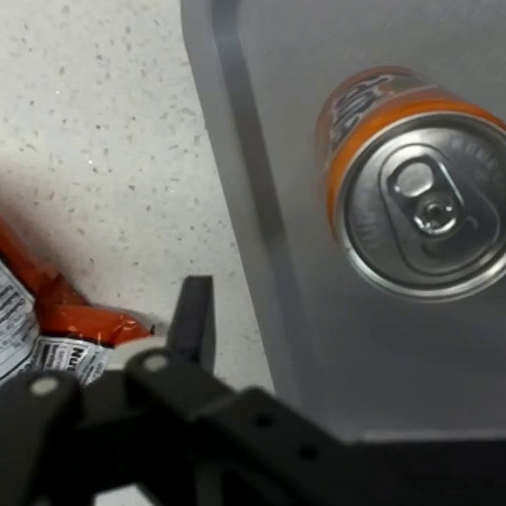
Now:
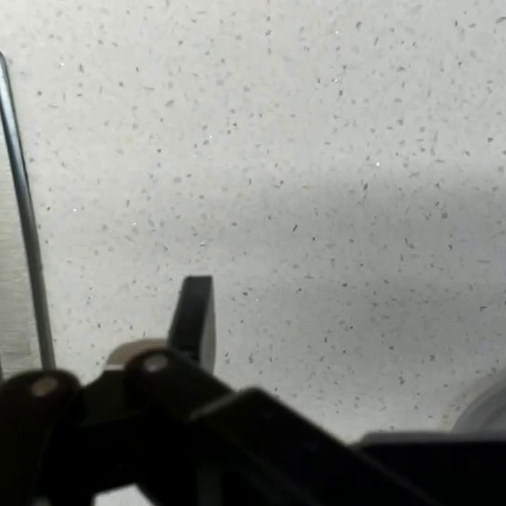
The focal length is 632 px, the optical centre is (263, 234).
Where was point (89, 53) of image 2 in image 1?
out of view
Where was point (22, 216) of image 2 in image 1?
out of view
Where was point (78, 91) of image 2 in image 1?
out of view
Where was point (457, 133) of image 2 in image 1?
out of view
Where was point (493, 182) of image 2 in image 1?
out of view
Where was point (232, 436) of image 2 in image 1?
on the gripper
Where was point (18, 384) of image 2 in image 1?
on the gripper
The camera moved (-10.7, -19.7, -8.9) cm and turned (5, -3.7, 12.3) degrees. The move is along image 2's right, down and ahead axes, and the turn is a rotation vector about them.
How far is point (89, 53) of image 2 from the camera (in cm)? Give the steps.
In image 1: out of view, so can't triangulate
Estimated depth ≈ 30.0 cm
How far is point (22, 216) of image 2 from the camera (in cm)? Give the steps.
In image 1: out of view, so can't triangulate
Estimated depth ≈ 32.3 cm
